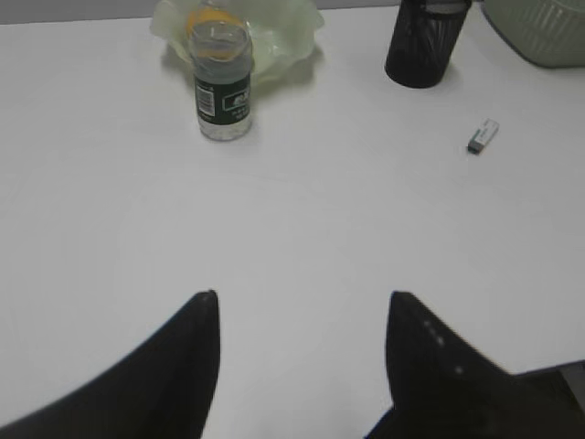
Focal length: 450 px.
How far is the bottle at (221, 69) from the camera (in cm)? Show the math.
Real size ~ 5.6 cm
Opposite edges: (195, 72), (251, 66)
Apparent size = sqrt((251 - 195)**2 + (72 - 66)**2) = 56 px
Distance from the camera = focal length * real size / apparent size = 450 * 5.6 / 56 = 45.0 cm
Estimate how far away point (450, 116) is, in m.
0.544
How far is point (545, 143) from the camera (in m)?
0.522
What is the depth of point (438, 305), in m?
0.382
